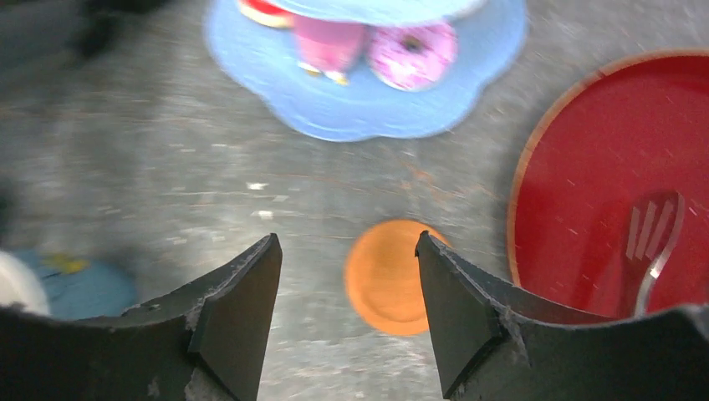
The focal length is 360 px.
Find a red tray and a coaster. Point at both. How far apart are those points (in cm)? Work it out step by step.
Red tray: at (586, 166), depth ≈ 29.6 cm
Coaster: at (385, 275), depth ≈ 28.3 cm
Gap across the image ≈ 18.9 cm
Depth gap = 29.6 − 28.3 = 1.3 cm
Straight-line distance = √(gap across the image² + depth gap²) = √(18.9² + 1.3²) = 18.9 cm
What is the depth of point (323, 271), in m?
0.289
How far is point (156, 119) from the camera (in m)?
0.301
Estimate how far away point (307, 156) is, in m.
0.298
